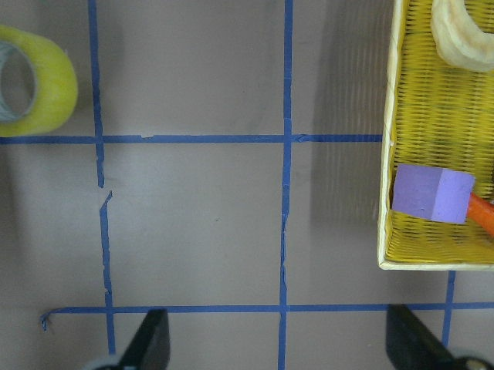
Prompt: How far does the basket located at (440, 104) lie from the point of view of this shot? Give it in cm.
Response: 45.3 cm

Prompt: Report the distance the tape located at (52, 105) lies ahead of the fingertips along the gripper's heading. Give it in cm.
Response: 22.6 cm

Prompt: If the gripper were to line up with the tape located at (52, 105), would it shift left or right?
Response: left

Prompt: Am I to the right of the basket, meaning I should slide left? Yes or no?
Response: no

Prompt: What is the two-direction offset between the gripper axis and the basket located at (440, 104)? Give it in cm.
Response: 22.8 cm to the right and 13.0 cm up

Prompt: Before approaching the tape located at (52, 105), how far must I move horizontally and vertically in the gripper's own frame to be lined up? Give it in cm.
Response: 22.0 cm to the left and 11.9 cm up

